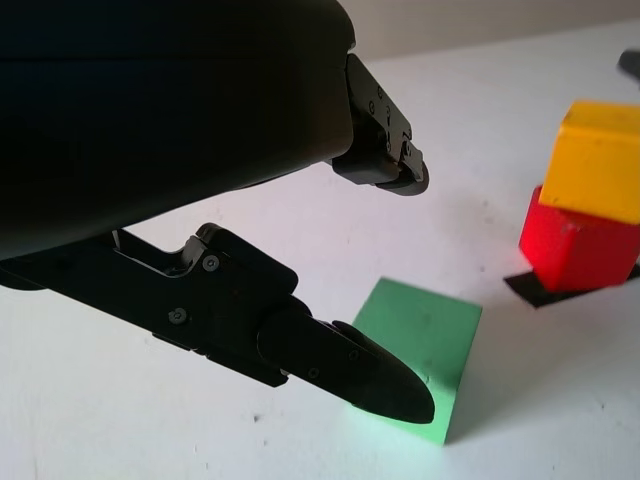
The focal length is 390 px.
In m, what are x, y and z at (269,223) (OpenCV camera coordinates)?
(-0.042, -0.011, 0.332)

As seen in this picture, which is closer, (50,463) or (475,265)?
(50,463)

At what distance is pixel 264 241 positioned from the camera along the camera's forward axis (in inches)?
12.34

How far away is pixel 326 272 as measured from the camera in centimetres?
27.9

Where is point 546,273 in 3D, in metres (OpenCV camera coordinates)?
(0.141, 0.023, 0.242)

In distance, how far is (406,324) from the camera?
177 mm

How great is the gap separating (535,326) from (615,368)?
4.0 cm

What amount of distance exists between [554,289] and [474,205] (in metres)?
0.10

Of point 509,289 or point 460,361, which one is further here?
point 509,289

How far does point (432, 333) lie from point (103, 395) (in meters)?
0.18

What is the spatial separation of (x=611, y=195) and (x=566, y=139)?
38 mm

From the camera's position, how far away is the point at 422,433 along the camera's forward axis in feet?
0.59

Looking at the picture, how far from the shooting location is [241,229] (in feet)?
1.08

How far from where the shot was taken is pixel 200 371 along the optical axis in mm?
222

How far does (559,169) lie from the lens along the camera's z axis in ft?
0.68

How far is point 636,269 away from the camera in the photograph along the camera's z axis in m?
0.24

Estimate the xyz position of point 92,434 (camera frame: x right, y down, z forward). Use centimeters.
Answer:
(-11.6, 10.2, 19.9)

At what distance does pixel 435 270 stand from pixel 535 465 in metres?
0.13

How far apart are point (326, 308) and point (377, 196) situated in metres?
0.13

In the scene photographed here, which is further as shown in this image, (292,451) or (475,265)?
(475,265)

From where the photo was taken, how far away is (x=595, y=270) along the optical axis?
0.23m
